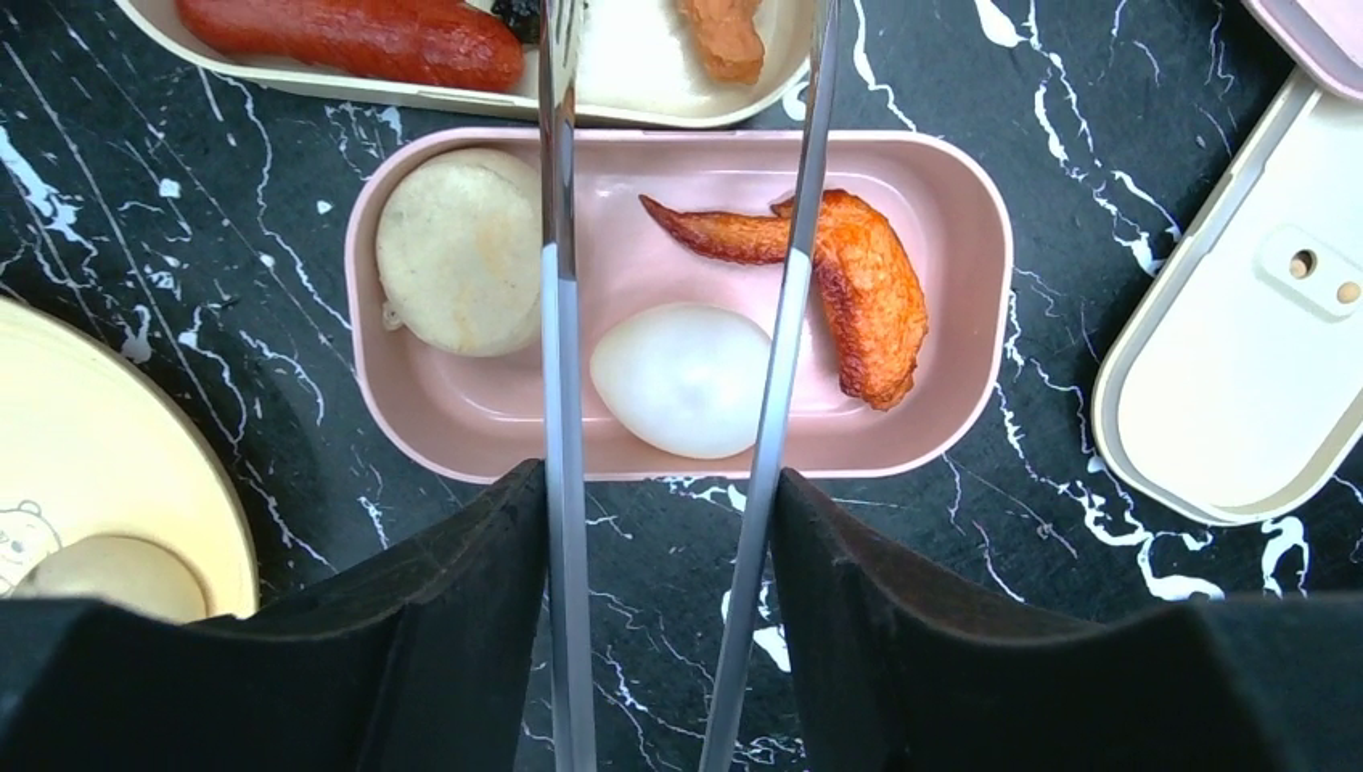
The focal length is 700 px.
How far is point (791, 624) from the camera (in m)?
0.120
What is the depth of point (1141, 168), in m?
0.238
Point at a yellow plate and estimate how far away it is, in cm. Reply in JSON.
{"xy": [111, 470], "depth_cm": 23.8}
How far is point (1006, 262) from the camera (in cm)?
19.9
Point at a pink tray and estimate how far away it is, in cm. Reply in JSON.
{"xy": [457, 409], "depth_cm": 23.6}
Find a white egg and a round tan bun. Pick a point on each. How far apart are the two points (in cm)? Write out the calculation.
White egg: at (679, 361), depth ≈ 20.2 cm
Round tan bun: at (457, 245), depth ≈ 19.1 cm
Difference across the image ≈ 6.9 cm
Depth difference = 20.2 − 19.1 = 1.1 cm
Total distance = √(difference across the image² + depth difference²) = √(6.9² + 1.1²) = 7.0 cm
